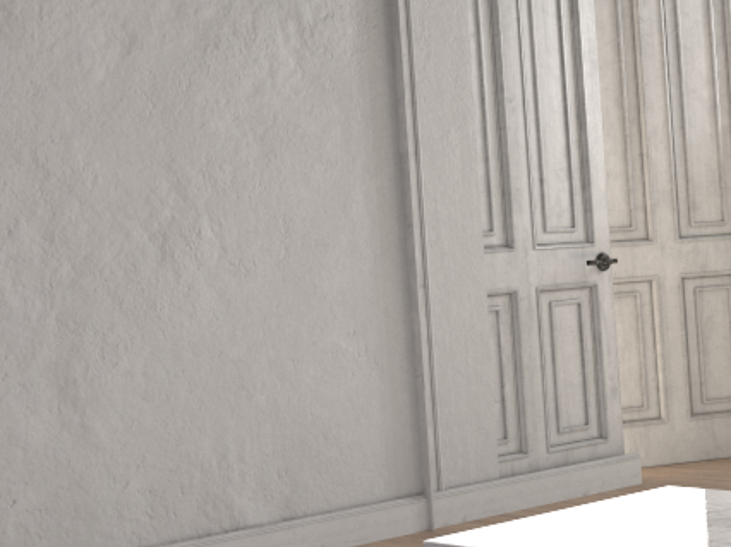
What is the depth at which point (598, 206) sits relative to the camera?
261 inches

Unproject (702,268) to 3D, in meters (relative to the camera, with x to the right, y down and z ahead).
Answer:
(1.62, -0.02, 7.24)

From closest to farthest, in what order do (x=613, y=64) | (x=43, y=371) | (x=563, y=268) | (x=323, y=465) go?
(x=43, y=371) → (x=323, y=465) → (x=563, y=268) → (x=613, y=64)

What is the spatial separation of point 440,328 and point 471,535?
259 cm

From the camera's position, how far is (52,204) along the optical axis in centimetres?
498

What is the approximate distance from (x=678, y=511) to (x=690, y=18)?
13.9 ft

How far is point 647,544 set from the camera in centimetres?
317

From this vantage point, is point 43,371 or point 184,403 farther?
point 184,403

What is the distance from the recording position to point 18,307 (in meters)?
4.89

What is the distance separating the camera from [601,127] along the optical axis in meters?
6.66

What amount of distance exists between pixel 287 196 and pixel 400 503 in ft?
4.10

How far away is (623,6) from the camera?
7175 mm

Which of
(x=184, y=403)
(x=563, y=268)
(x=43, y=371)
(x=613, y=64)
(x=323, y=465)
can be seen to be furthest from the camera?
(x=613, y=64)

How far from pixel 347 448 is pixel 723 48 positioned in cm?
300

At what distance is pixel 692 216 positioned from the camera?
23.8ft

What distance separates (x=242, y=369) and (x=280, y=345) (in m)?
0.18

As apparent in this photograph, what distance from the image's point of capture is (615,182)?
715cm

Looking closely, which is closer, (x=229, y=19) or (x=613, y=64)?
(x=229, y=19)

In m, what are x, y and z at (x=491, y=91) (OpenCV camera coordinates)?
(0.52, -0.75, 6.28)

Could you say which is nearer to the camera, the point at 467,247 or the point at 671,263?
the point at 467,247

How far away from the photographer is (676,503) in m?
3.66

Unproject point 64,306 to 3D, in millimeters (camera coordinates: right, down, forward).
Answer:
(-972, 105, 4991)

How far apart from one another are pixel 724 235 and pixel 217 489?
3130 millimetres
